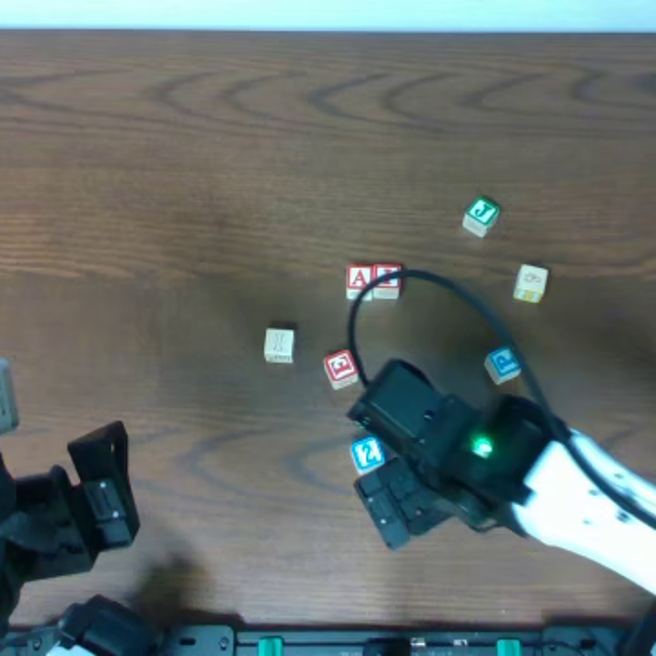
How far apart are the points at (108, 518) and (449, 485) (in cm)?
21.1
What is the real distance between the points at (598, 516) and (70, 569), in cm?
30.2
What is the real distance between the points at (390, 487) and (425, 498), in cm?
3.0
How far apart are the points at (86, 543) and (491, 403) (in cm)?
26.3
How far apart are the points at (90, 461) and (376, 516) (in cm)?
29.8
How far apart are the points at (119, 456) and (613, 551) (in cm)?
30.5
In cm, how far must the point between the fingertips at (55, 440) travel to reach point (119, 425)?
5.2
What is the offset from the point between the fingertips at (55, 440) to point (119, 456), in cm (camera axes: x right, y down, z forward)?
4.9, 0.7, -2.2
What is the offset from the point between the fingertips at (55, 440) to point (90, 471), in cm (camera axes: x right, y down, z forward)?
4.8, 0.7, -7.7
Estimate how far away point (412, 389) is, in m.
0.587
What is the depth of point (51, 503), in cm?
44.9
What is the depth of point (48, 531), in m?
0.457
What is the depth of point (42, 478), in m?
0.443
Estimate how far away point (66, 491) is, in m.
0.445
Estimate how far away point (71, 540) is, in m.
0.459
